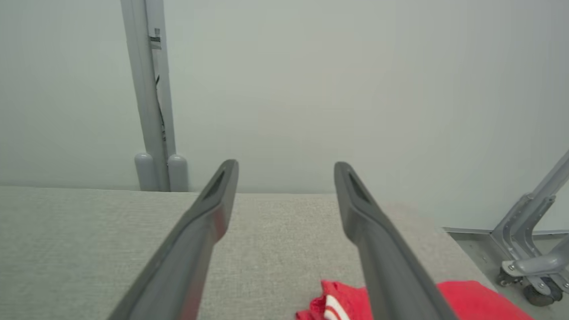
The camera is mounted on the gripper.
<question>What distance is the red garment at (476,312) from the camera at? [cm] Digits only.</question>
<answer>20.2</answer>
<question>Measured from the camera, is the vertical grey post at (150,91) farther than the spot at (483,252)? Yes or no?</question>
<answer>no</answer>
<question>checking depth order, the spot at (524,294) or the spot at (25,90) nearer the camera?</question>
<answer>spot at (25,90)</answer>
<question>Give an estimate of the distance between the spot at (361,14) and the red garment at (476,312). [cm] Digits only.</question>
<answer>44.9</answer>
